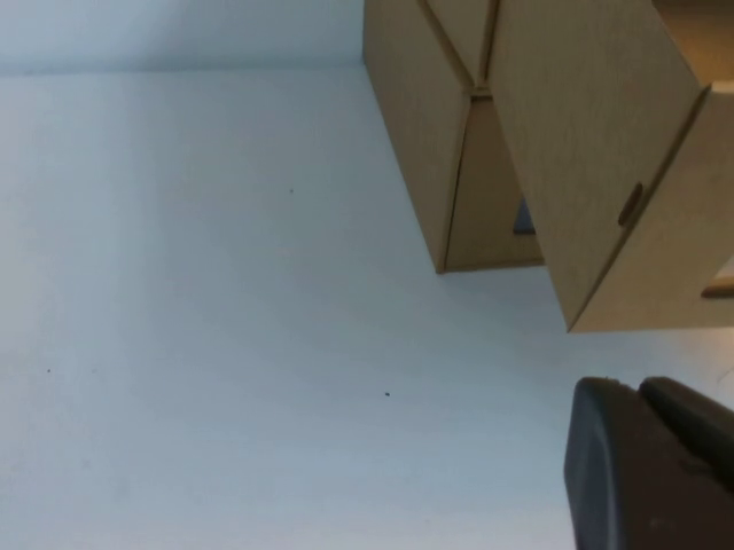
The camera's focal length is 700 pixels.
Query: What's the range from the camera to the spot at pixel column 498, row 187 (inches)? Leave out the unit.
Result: 17.8
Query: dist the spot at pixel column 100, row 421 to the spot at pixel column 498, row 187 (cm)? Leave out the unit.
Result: 28.0
